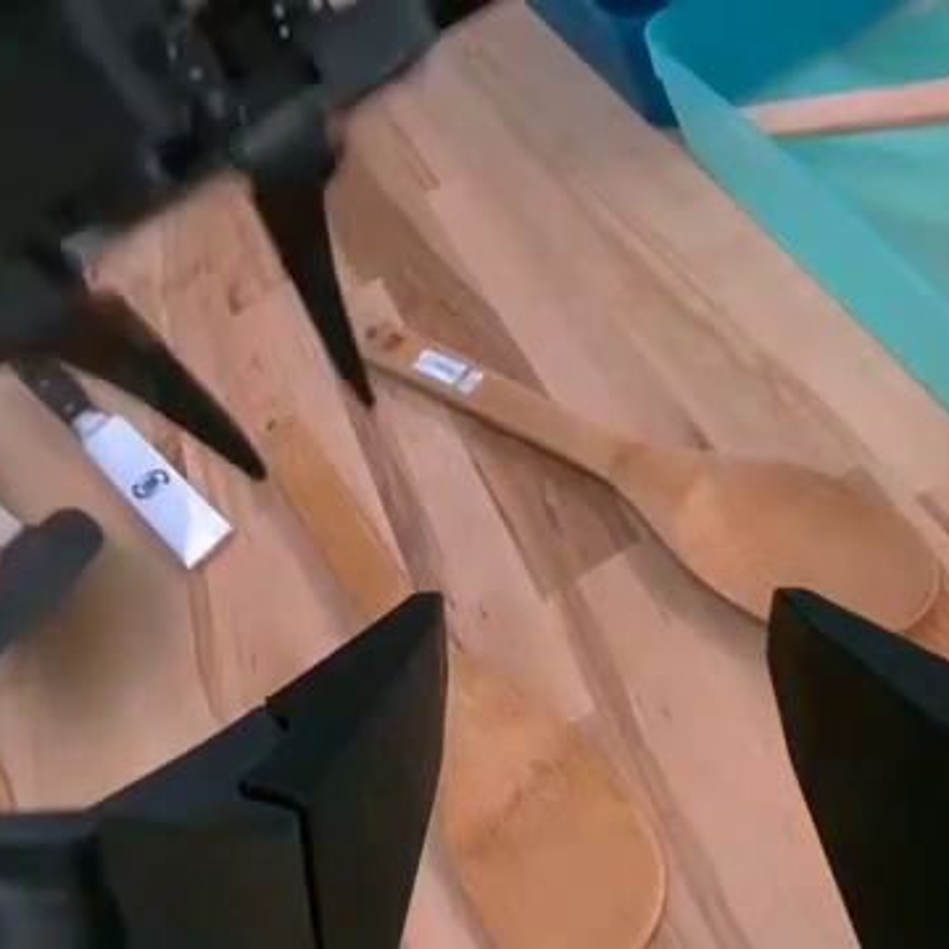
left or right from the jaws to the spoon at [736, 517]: right
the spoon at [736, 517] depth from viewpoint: 306 mm
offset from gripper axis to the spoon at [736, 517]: right 59 mm and down 65 mm
